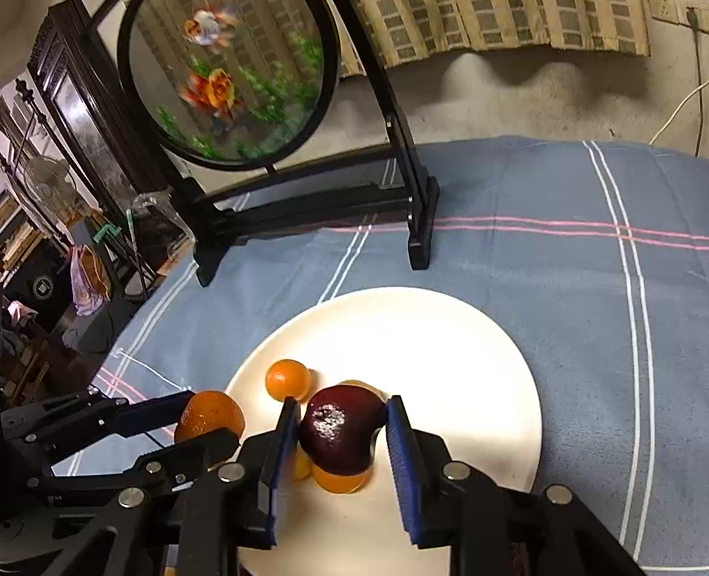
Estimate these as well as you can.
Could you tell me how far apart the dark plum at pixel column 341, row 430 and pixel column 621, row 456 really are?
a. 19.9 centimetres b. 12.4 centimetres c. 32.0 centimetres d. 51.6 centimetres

a

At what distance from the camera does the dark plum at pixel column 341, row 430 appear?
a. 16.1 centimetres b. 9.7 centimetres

b

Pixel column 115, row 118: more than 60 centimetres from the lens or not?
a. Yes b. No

a

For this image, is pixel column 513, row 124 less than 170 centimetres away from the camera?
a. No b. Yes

b

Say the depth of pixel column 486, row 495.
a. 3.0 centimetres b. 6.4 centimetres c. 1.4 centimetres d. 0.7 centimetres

b

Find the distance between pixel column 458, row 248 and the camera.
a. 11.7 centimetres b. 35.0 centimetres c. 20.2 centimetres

b

